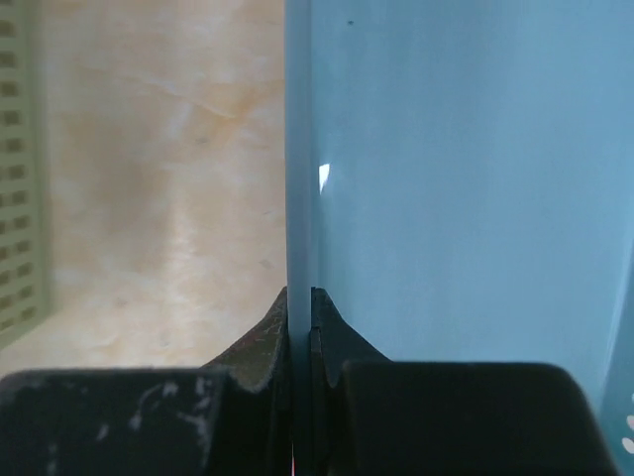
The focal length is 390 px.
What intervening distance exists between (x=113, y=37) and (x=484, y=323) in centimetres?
26.6

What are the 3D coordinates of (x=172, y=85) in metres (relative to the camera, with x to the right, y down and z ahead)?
(-0.082, -0.089, 0.220)

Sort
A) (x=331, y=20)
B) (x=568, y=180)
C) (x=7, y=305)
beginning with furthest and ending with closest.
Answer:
(x=7, y=305) > (x=568, y=180) > (x=331, y=20)

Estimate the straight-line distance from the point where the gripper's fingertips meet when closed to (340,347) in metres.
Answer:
0.062

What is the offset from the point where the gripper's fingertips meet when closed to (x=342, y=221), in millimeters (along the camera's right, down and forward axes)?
(17, -30, 52)

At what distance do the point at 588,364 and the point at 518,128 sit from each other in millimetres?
150

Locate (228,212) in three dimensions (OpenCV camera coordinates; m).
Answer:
(-0.053, -0.017, 0.234)

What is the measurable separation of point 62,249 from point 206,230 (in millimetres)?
100

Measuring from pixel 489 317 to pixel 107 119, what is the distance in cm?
25.1

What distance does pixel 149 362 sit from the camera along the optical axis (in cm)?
26.5

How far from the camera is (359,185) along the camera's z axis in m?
0.196

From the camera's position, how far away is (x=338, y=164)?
193mm

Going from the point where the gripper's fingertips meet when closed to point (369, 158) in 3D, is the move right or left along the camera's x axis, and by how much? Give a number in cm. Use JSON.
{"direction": "right", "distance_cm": 3.0}

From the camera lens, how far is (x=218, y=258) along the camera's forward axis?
24.1 cm

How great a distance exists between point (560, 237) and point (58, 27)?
30.4 centimetres

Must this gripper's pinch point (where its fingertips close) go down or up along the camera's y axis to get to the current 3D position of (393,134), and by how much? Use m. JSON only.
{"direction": "up", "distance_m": 0.073}

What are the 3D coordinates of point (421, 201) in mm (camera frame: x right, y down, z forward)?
(54, -20, 200)

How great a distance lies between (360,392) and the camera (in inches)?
1.31

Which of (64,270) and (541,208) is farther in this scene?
(64,270)

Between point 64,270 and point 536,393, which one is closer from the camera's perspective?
point 536,393

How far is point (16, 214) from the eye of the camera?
227mm

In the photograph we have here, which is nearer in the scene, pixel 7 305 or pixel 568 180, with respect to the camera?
pixel 568 180

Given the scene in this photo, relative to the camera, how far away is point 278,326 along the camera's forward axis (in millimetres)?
101

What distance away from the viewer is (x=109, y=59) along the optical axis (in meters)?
0.220

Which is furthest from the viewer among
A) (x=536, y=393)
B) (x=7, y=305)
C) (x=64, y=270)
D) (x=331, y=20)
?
(x=64, y=270)

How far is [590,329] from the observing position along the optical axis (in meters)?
0.225

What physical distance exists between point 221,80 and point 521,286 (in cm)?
20.3
